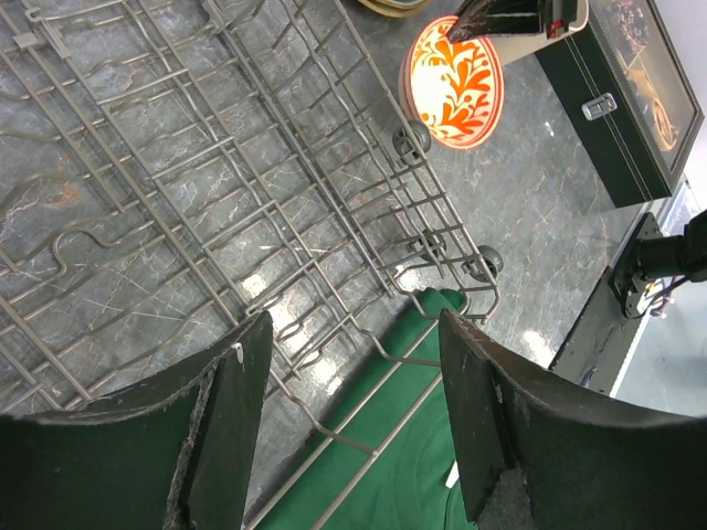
Guess how far the point at (8, 215) is from the lens. [centimeters] Digits only. 26.2
Let me know the depth of the point at (520, 352). [centimeters] Digits only. 51.3
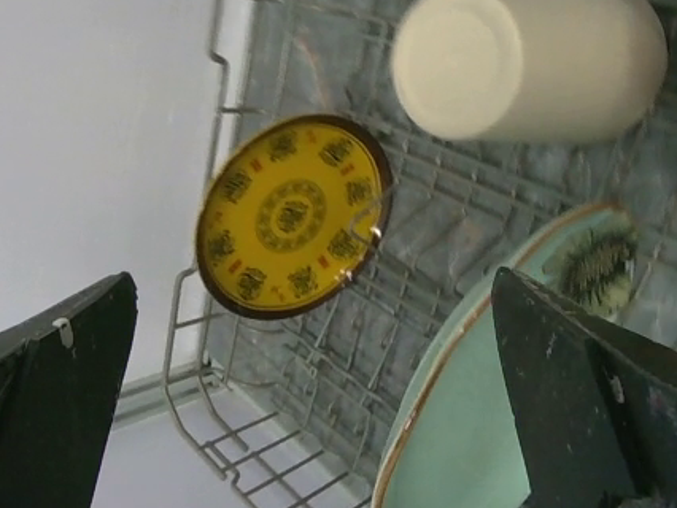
Guess how far the point at (410, 96) is from the lens. [centimeters] Digits only. 25.7
Let me know the depth of the point at (434, 372). [centimeters] Digits only. 21.8
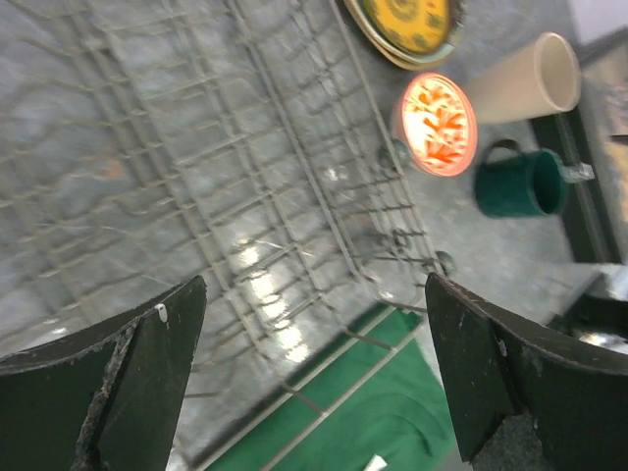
Guess how far the point at (91, 247) is from the lens. [centimeters] Digits only. 30.3
Let me know the depth of the point at (516, 114). [centimeters] Digits only. 46.1
